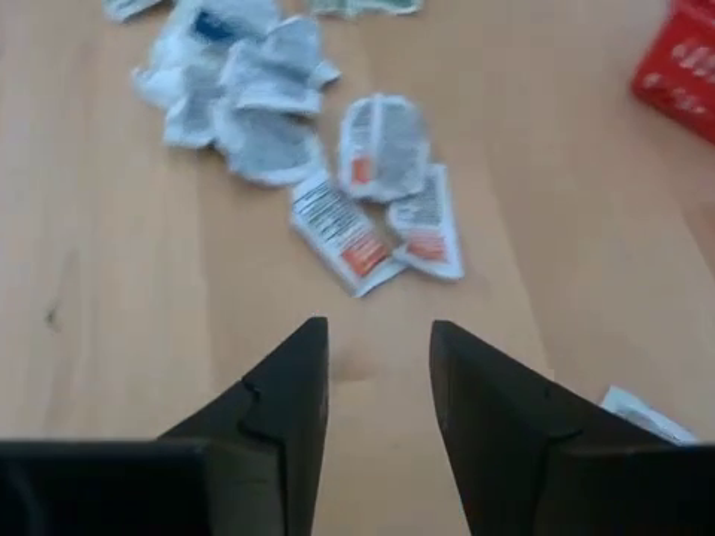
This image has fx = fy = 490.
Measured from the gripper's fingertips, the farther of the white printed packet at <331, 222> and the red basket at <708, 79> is the red basket.
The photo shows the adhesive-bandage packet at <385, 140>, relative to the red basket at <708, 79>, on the left.
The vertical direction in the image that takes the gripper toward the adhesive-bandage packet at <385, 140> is up.
